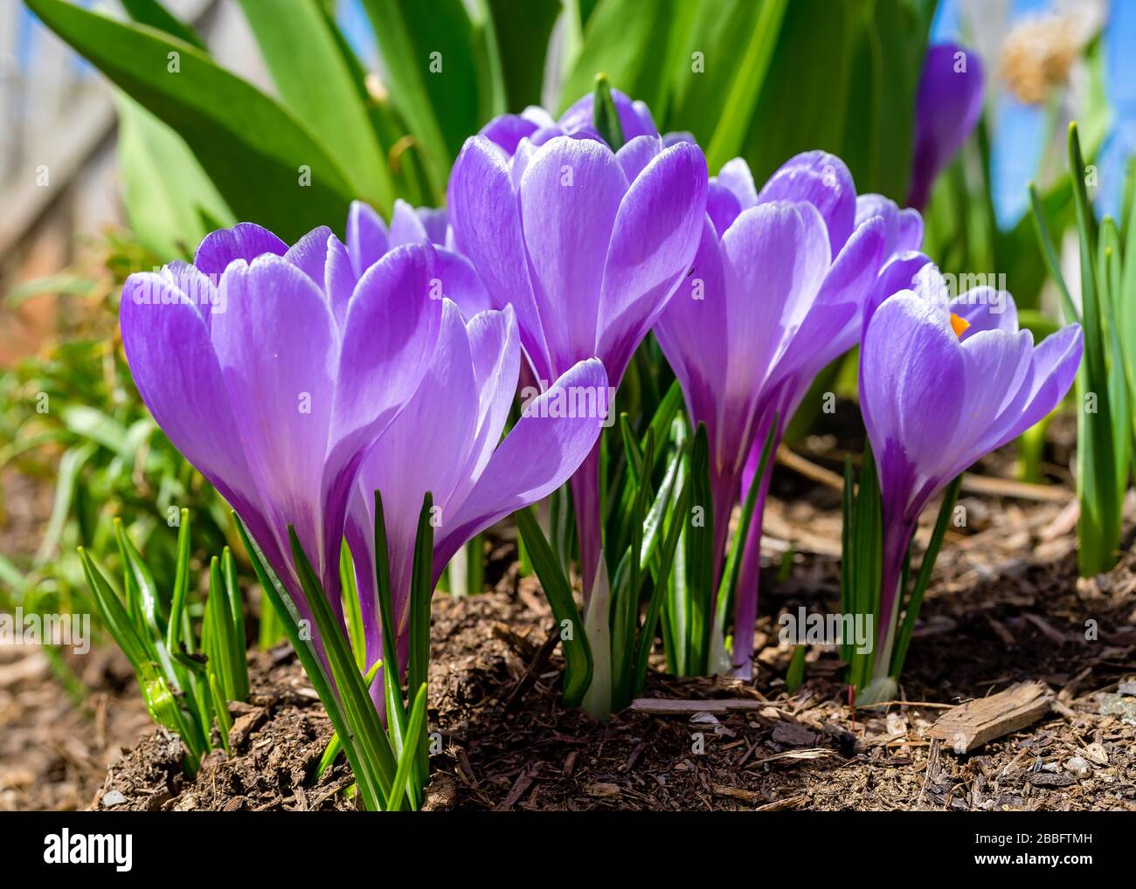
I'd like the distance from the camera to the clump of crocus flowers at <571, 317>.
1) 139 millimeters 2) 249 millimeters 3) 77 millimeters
2
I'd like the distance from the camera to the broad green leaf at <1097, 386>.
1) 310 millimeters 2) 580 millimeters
1
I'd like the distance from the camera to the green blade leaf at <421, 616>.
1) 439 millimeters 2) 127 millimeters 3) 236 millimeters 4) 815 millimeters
3
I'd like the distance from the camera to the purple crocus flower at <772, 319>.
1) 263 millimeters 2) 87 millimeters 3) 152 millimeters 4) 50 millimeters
1
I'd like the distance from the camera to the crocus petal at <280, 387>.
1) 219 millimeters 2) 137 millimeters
1
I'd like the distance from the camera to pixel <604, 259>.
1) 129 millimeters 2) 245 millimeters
2
